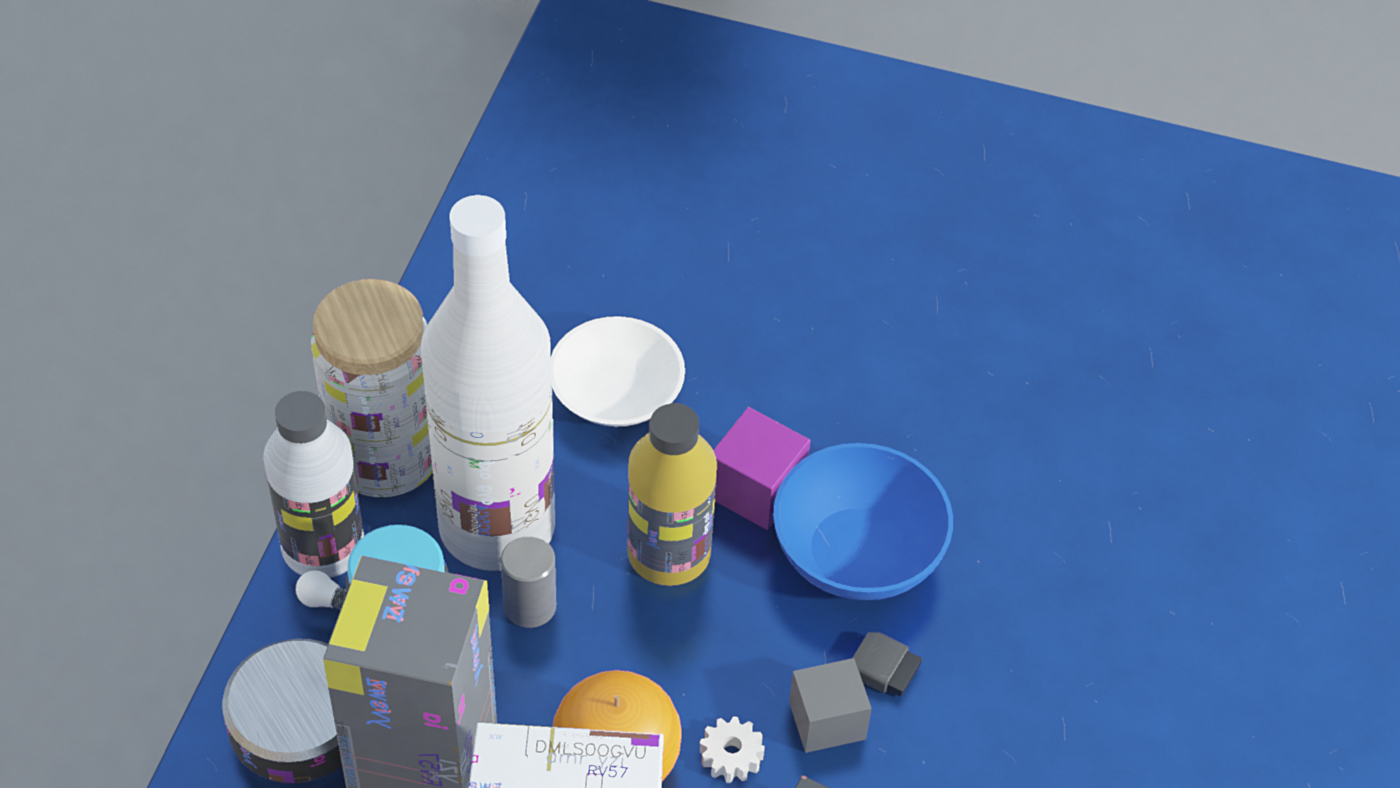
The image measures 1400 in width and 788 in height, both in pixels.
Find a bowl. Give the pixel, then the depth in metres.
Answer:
(616, 370), 1.611 metres

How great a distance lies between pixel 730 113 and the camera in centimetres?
176.7

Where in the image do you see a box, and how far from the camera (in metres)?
[410, 676], 1.235 metres

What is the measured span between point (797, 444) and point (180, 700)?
2.772 ft

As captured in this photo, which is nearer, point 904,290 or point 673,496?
point 673,496

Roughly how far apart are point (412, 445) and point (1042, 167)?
537mm

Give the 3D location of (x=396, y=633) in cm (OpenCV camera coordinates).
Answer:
(-16.1, 12.7, 125.0)

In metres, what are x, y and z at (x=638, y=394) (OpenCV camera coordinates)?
(-0.042, 0.000, 1.599)

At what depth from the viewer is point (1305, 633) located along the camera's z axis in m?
1.505

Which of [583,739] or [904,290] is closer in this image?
[583,739]

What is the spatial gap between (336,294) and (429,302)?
190mm

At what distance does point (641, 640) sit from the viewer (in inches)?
58.50

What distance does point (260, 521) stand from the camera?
2.251m

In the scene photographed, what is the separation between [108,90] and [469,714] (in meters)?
1.481

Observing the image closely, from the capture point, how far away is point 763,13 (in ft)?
8.842

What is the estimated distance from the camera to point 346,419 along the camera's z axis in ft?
4.843

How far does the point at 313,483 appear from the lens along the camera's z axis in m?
1.425

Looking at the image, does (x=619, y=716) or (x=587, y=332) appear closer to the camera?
(x=619, y=716)

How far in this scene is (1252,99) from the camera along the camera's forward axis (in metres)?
2.637
